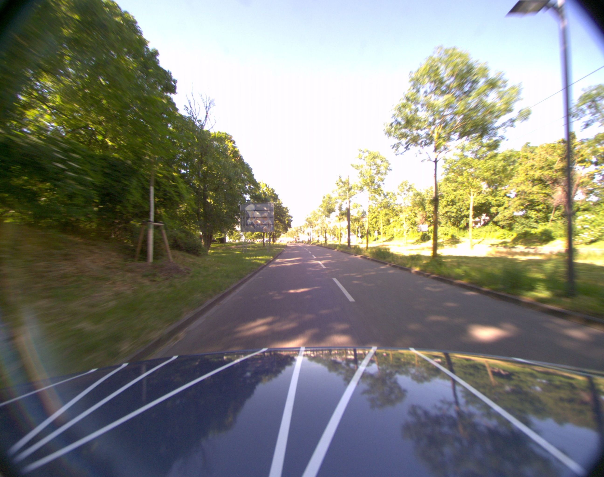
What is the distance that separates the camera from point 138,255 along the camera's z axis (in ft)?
22.5

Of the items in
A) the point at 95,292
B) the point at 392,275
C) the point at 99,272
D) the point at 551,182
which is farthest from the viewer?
the point at 551,182

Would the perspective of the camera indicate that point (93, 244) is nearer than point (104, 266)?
No

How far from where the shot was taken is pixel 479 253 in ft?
51.9

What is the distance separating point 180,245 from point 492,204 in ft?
121

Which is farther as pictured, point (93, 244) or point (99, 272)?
point (93, 244)

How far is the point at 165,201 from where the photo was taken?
8021 millimetres

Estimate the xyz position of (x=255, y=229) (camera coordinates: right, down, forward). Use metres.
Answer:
(-4.84, -1.16, 21.79)

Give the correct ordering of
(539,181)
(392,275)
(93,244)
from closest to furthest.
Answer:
(93,244), (392,275), (539,181)

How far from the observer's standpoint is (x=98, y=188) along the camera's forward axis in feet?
19.4

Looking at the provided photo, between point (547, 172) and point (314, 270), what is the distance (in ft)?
89.2

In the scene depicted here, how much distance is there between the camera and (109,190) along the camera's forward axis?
6.15 meters

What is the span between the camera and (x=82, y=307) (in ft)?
12.4

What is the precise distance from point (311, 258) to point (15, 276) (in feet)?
47.9

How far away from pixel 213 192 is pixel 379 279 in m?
12.4

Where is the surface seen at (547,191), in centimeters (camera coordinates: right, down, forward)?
(2520, -507, 2185)

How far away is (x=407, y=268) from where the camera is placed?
9484 mm

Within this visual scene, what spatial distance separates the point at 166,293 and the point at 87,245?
3.72 metres

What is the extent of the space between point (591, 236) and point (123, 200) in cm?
3166

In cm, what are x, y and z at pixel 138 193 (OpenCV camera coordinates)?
(-546, -158, 706)

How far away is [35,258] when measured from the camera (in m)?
4.39

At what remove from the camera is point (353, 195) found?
699 inches
